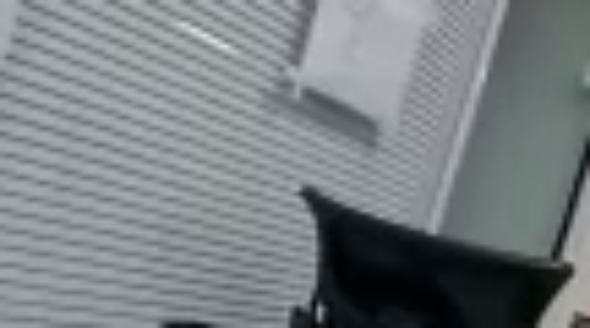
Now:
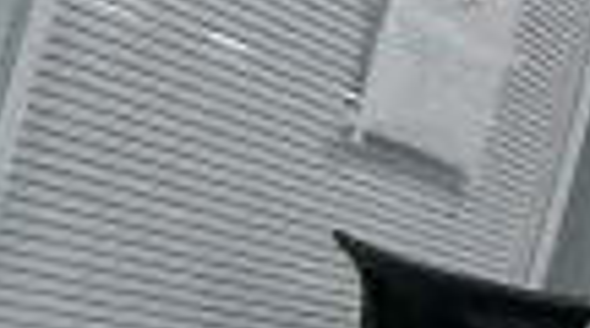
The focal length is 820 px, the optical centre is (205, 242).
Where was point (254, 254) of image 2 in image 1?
[198, 205]
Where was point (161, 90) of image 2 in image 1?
[124, 44]
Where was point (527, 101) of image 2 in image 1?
[437, 60]
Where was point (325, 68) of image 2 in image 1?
[268, 22]
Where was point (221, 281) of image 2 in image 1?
[168, 232]
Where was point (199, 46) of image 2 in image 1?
out of view
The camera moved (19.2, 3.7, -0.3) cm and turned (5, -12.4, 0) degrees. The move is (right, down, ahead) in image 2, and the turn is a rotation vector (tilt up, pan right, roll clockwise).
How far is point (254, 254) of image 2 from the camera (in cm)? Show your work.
Same point in image 1: (198, 205)
Lens distortion: small
With the camera's turn undone = (198, 205) rotated by (-5, 12.4, 0) degrees = (378, 277)
Parallax in x = 378 - 254 = 124 px
Pixels from centre = 378 - 205 = 173 px
Depth = (focal length * move right - pixels from centre * move ahead) / parallax = (820 * 19.2 - 173 * (-0.3)) / 124 = (15744 - (-51.9)) / 124 = 15795.9 / 124 = 127.4 cm
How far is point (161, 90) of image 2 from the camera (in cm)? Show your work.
Same point in image 1: (124, 44)
Lens distortion: small
With the camera's turn undone = (124, 44) rotated by (-5, 12.4, 0) degrees = (302, 118)
Parallax in x = 302 - 161 = 141 px
Pixels from centre = 302 - 205 = 97 px
Depth = (focal length * move right - pixels from centre * move ahead) / parallax = (820 * 19.2 - 97 * (-0.3)) / 141 = (15744 - (-29.1)) / 141 = 15773.1 / 141 = 111.9 cm
